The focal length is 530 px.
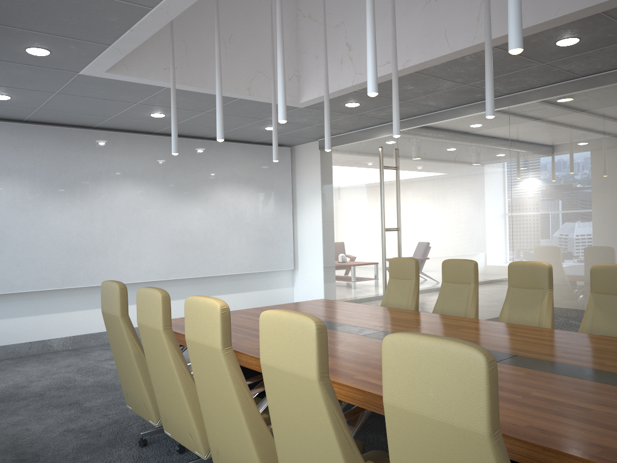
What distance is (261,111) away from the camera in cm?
773

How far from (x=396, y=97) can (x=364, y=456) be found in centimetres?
326

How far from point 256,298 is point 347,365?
7.27m

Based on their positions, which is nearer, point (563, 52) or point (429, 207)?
point (563, 52)

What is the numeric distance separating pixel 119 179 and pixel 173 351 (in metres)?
5.90

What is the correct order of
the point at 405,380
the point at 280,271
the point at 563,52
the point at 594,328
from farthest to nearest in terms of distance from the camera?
the point at 280,271
the point at 563,52
the point at 594,328
the point at 405,380

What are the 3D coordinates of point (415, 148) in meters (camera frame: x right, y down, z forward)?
(1.70, -1.31, 8.47)

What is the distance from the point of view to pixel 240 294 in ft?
33.9

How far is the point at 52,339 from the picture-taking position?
8.24m

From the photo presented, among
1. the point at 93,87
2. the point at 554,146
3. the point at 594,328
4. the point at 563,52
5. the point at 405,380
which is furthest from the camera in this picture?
the point at 554,146

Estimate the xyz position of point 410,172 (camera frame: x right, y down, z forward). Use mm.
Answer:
(1637, -942, 8567)

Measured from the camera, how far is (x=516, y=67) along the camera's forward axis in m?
5.91

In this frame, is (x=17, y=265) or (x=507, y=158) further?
(x=17, y=265)

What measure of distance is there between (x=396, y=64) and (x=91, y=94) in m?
3.82

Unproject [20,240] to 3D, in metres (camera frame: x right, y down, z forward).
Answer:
(-4.21, 0.13, 7.80)

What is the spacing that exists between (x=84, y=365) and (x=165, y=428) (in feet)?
12.9

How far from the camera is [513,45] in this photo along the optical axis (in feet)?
8.68

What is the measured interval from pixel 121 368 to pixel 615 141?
580 cm

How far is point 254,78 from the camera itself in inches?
268

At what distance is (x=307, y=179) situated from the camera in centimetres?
1070

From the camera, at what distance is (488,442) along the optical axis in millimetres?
1596

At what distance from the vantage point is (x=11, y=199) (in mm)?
7737

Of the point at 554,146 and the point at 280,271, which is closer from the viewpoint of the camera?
the point at 554,146
